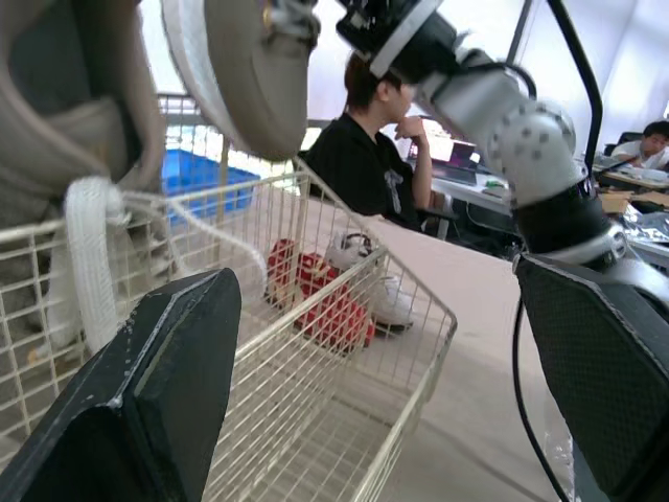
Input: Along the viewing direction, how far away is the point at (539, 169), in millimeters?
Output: 269
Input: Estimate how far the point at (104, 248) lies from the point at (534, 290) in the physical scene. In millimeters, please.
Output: 155
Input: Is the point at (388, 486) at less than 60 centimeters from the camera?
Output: Yes
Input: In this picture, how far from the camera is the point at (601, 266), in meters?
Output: 0.273
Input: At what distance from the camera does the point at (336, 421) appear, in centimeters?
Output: 31.7
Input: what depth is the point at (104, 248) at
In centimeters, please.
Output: 16.5
